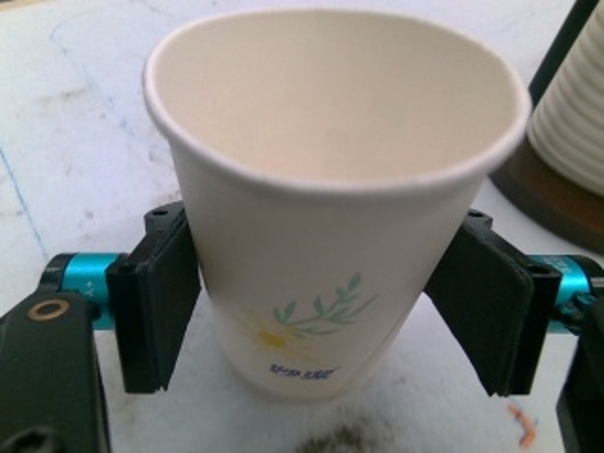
The real-world distance between the point at (10, 265) and the cup seen at (329, 234) is approximately 133 mm.
The real-world distance between the point at (514, 312) and the point at (478, 399) is approximately 61 mm.
The real-world distance between the point at (157, 316) and the point at (87, 242) is approximately 90 mm.
The real-world distance between the point at (134, 174) and the point at (538, 42) is approximately 274 mm.
From the viewpoint of this photo, the cup seen at (329, 234) is 57 mm away.
Weighing the point at (134, 174) against the point at (478, 399) for camera distance, the nearer is the point at (478, 399).
The point at (87, 242) lies at roughly 146 mm from the camera.
The camera sees the point at (538, 42) at a depth of 282 mm.
